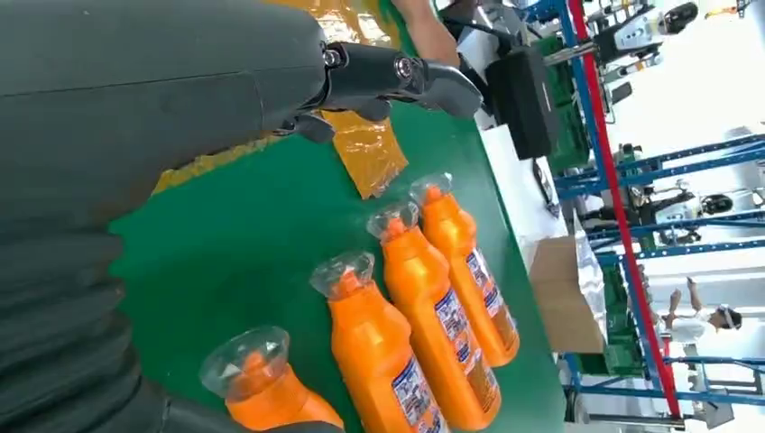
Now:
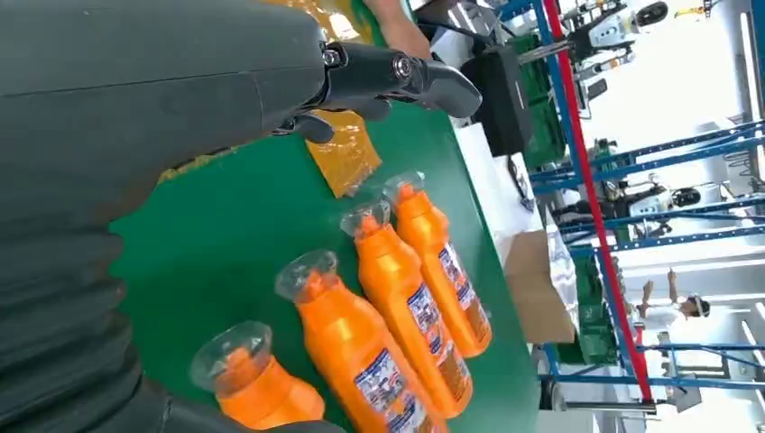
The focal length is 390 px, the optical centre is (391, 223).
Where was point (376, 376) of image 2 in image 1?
[410, 382]
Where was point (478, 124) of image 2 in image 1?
[504, 127]
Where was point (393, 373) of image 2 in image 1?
[422, 382]
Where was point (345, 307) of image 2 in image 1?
[375, 308]
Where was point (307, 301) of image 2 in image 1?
[334, 304]
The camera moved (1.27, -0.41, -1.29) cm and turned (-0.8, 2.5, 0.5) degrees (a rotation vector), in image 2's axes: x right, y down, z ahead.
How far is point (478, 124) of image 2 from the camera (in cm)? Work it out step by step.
Same point in image 1: (504, 127)
Lens distortion: small
Without the rotation = (504, 127) rotated by (0.8, -2.5, -0.5) degrees = (485, 121)
Shift in x = 485 - 478 = 7 px, too small to triangulate
Estimated depth ~ 96.7 cm
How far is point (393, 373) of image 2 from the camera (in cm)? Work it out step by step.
Same point in image 1: (422, 382)
Lens distortion: small
Without the rotation = (422, 382) rotated by (0.8, -2.5, -0.5) degrees = (406, 375)
Shift in x = 406 - 393 = 13 px
Pixels from centre = 406 - 391 = 15 px
Depth = (focal length * move right - pixels from centre * move ahead) / shift = (390 * 1.27 - 15 * (-1.29)) / 13 = (495.3 - (-19.35)) / 13 = 514.65 / 13 = 39.6 cm
